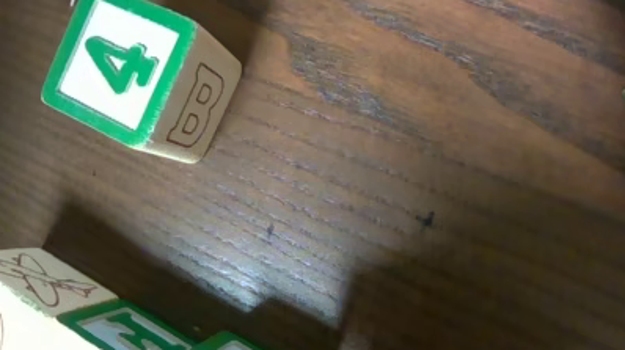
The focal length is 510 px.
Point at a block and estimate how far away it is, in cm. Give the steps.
Pixel: (143, 77)
Edges: (61, 42), (225, 109)
Span in pixels = sqrt((225 - 61)^2 + (109 - 42)^2) = 177 px
True span: about 4.0 cm
Distance from the camera = focal length * true span / span in pixels = 510 * 4.0 / 177 = 11.5 cm
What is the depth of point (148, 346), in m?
0.119
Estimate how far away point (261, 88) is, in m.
0.130
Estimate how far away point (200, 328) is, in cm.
13.3
